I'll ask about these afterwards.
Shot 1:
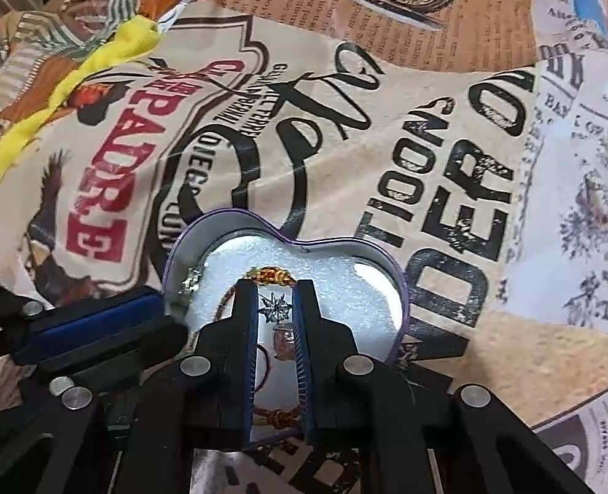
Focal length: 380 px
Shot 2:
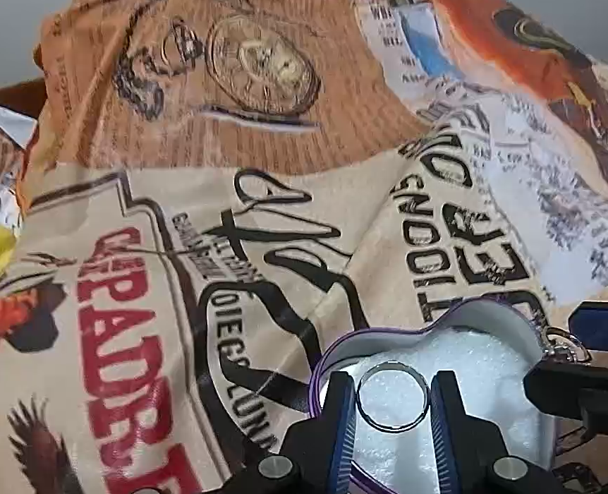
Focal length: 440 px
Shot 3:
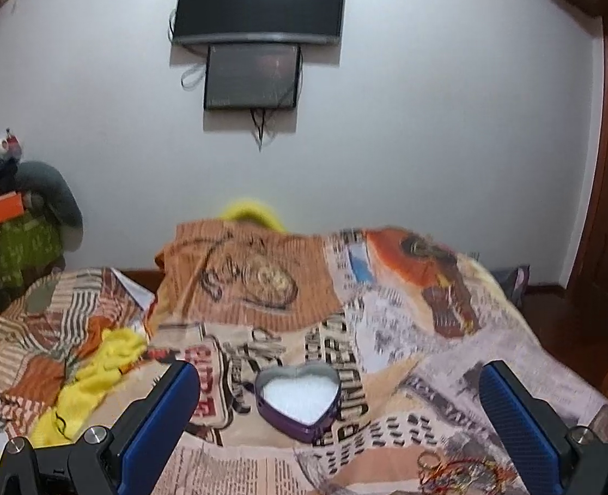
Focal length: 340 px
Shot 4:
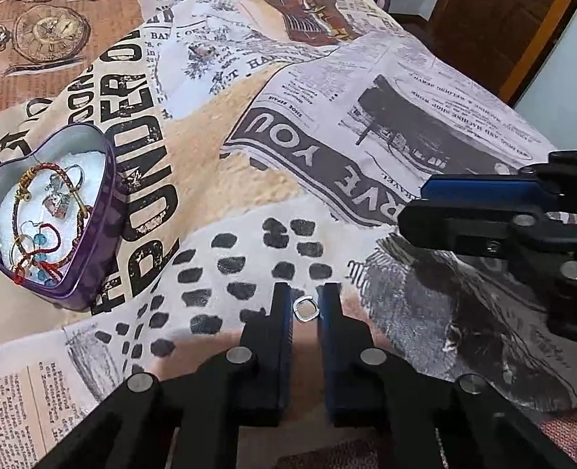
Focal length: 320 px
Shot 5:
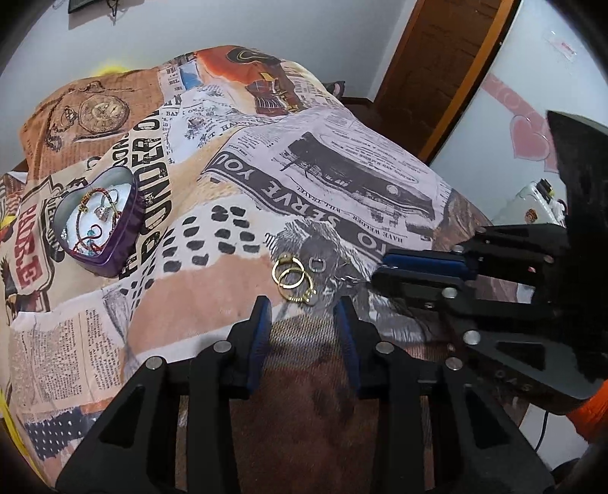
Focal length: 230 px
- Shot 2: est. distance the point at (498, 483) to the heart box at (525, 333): 0.112 metres.
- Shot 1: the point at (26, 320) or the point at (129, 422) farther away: The point at (26, 320).
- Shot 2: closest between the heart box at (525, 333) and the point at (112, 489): The point at (112, 489).
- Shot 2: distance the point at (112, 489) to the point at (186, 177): 0.251 metres.
